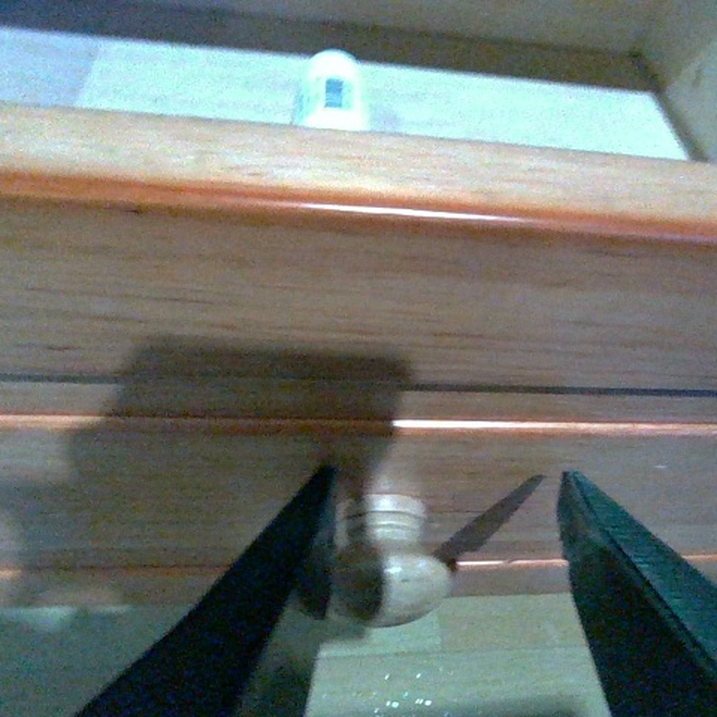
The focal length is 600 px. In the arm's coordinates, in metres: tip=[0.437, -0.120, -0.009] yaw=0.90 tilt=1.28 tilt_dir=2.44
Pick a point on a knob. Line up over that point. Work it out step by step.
Knob: at (386, 556)
Where the gripper would land: (444, 492)
Offset right in the image ~ -0.009 m
Offset up in the image ~ -0.007 m
Image right, in the arm's axes = (cos(yaw), sin(yaw)) = (cos(0.90), sin(0.90)) = (0.622, 0.783)
Image up, in the arm's axes = (-sin(yaw), cos(yaw)) = (-0.783, 0.622)
Move = offset right * image right + offset up * image up = -0.009 * (0.622, 0.783) + (-0.007) * (-0.783, 0.622) = (0.000, -0.011) m
New position = tip + move = (0.437, -0.120) + (0.000, -0.011) = (0.437, -0.131) m
Length of the move = sqrt(0.000**2 + (-0.011)**2) = 0.011 m
Lined up before moving (within 0.02 m)? 0.011 < 0.02, so yes
